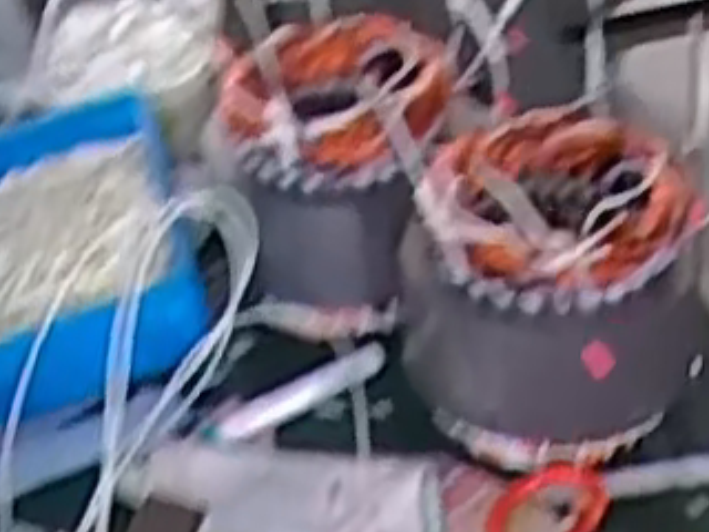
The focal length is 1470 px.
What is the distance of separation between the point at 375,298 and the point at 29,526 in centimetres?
21.2

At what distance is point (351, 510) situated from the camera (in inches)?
28.52

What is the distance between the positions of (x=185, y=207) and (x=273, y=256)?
5.5 cm

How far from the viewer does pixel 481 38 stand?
754 millimetres

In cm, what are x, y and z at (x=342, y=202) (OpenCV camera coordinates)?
(-0.6, -3.2, 75.5)

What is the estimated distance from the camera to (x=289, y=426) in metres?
0.78

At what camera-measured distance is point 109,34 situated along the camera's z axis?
0.94 m

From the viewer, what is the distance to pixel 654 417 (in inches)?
28.47

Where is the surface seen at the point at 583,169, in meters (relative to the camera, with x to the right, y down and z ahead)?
(0.117, -0.049, 0.747)

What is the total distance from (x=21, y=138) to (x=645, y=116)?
138.1 cm

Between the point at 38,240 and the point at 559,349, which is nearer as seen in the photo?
the point at 559,349

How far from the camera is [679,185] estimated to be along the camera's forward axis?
0.69 m

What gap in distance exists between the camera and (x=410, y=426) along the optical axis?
0.78m

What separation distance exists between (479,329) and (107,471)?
20.4 cm

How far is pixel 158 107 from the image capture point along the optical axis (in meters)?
0.89

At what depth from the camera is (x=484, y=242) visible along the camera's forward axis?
675 millimetres

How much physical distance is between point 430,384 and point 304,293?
4.39 inches

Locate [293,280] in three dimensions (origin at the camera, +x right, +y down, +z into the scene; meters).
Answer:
(-0.033, 0.008, 0.804)

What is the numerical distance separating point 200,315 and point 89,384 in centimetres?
6.6
